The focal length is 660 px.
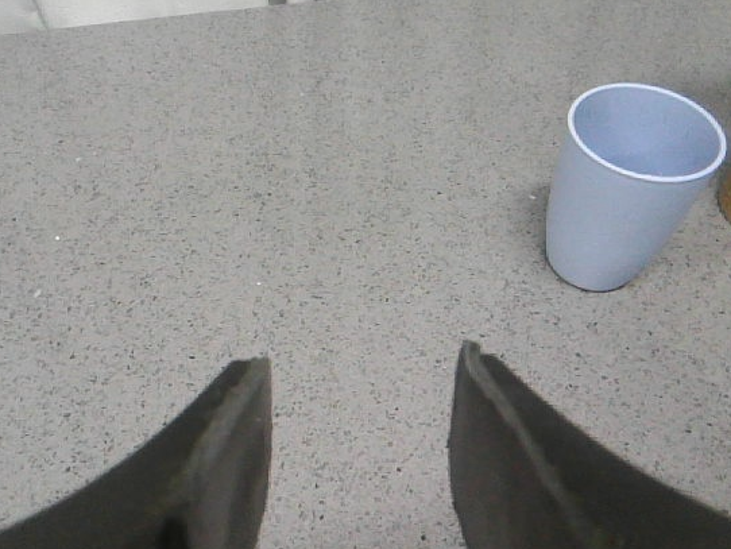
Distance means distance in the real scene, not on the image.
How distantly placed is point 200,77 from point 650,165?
1.150 ft

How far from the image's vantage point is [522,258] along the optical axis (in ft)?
1.38

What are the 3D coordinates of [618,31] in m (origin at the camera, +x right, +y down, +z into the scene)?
(0.227, -0.219, 0.592)

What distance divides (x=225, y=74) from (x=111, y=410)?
30.2cm

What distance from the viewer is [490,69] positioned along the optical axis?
0.55 m

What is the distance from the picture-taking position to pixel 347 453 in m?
0.34

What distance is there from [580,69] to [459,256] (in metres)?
0.24

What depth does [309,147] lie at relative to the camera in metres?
0.48

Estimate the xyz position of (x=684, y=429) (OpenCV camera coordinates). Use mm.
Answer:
(165, 80, 349)

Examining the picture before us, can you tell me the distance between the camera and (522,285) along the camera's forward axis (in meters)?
0.41

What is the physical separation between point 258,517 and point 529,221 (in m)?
0.36

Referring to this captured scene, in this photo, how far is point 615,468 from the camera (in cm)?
8.0

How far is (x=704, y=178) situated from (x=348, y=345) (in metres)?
0.20

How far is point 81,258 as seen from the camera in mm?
413

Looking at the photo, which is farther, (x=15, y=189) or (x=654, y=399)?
(x=15, y=189)

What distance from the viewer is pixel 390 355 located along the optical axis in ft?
1.22

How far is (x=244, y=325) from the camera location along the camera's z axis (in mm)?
383

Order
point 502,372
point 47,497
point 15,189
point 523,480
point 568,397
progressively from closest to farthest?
point 523,480 → point 502,372 → point 47,497 → point 568,397 → point 15,189

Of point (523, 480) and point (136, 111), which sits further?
point (136, 111)

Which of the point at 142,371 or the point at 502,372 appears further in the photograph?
the point at 142,371

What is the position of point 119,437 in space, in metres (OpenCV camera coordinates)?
(-0.124, 0.082, 0.340)

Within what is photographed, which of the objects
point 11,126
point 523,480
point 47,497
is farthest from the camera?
point 11,126

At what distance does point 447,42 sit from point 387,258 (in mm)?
258
